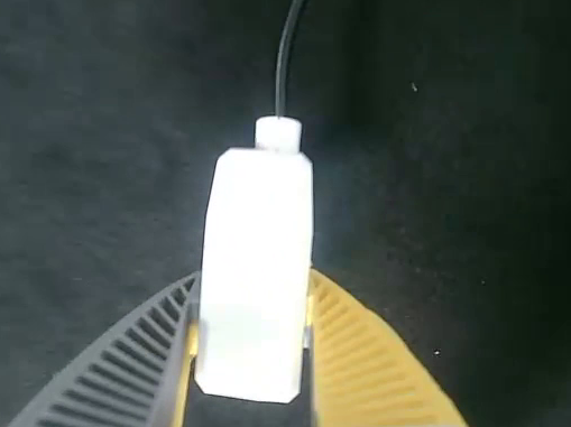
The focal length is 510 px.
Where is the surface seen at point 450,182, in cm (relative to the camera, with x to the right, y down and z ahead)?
(4.9, -0.9, 15.7)

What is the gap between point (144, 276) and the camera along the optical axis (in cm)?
16.4

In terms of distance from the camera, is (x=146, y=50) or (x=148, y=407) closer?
(x=148, y=407)

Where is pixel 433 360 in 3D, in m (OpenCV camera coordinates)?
(0.053, 0.053, 0.189)

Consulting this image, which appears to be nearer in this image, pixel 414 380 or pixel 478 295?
pixel 414 380

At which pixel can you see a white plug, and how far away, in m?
(259,239), 0.114 m

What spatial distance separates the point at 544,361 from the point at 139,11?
17.9 centimetres

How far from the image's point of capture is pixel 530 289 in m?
0.177

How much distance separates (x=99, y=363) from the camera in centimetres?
9.1

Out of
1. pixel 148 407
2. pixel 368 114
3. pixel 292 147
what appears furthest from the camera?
pixel 368 114

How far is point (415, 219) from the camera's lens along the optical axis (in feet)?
0.530

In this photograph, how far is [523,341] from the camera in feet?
0.615

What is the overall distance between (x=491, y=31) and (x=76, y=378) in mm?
128

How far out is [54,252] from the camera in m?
0.158

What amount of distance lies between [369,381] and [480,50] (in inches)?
3.70

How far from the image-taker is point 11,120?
5.43 inches

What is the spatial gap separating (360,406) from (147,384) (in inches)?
1.45

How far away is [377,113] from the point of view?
14.5cm
